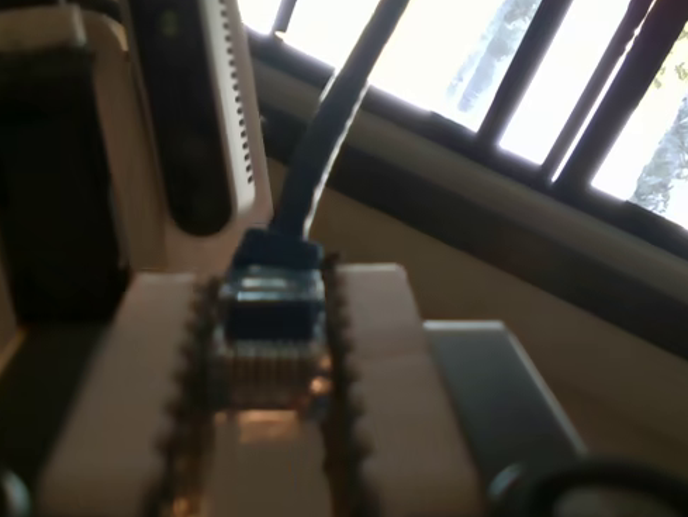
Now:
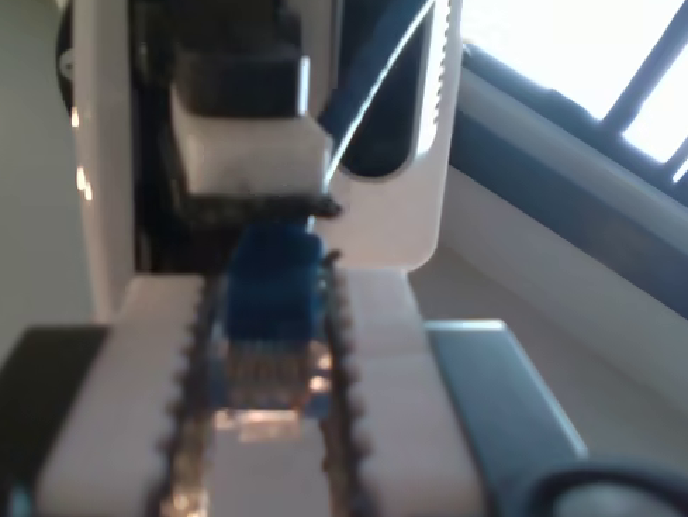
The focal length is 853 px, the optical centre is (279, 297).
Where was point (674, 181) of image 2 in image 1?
[552, 181]
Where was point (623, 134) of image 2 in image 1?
[499, 143]
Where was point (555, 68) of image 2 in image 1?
[427, 89]
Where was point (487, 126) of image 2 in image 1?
[372, 151]
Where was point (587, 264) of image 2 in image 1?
[486, 270]
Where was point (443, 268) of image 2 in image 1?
hidden
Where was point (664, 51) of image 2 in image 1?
[525, 61]
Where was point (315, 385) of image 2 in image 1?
moved
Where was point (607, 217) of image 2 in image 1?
[497, 223]
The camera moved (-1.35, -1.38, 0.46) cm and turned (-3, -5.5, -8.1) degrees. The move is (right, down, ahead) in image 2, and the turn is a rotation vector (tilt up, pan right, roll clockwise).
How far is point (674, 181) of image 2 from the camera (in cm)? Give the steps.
In image 1: (552, 181)
Lens distortion: small
With the camera's turn undone = (552, 181) rotated by (3, 5.5, 8.1) degrees = (665, 178)
Disparity in x = 665 − 674 = -9 px, too small to triangulate
Depth by eye ≈ 248.9 cm
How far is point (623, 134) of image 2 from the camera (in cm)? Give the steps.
In image 1: (499, 143)
Lens distortion: small
With the camera's turn undone = (499, 143) rotated by (3, 5.5, 8.1) degrees = (615, 131)
Disparity in x = 615 − 623 = -8 px, too small to triangulate
Depth by eye ≈ 245.6 cm
